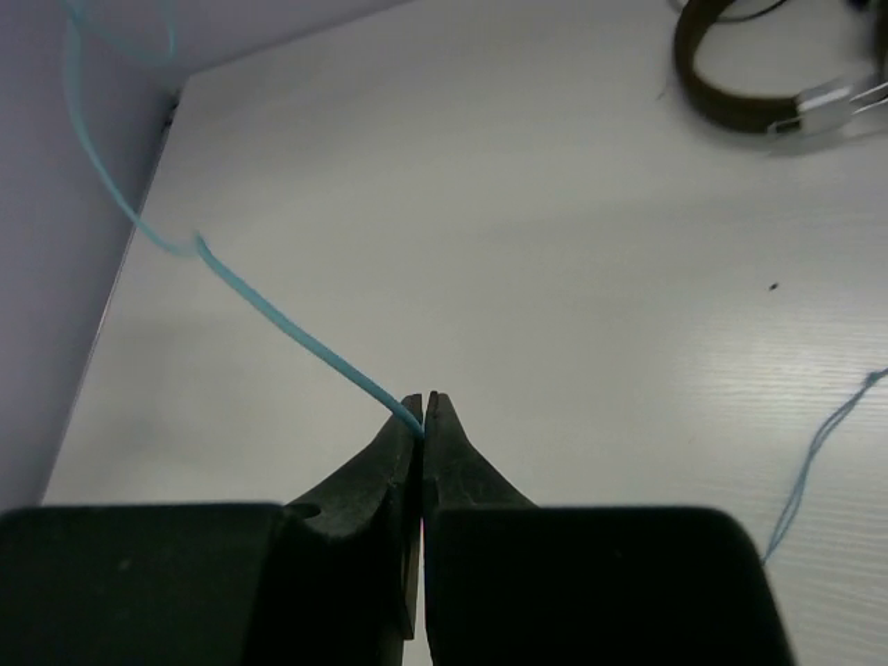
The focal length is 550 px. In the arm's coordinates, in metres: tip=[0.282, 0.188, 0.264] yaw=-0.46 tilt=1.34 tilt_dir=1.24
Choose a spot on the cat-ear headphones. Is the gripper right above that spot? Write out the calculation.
Cat-ear headphones: pixel (824, 107)
Spot straight below the gripper: (617, 509)
Offset right in the picture ≈ 0.161 m
Offset up in the picture ≈ 0.215 m
Picture right, in the arm's axes = (cos(yaw), sin(yaw)) = (cos(-0.46), sin(-0.46)) = (0.896, -0.444)
Picture up, in the arm's axes = (-sin(yaw), cos(yaw)) = (0.444, 0.896)
Move = offset right × picture right + offset up × picture up = 0.161 × (0.896, -0.444) + 0.215 × (0.444, 0.896) = (0.240, 0.121) m
Goal = tip + move = (0.282, 0.188) + (0.240, 0.121) = (0.522, 0.309) m
Distance to move = √(0.240² + 0.121²) = 0.269 m
Lined up (within 0.02 m)? 0.269 ≥ 0.02, so no
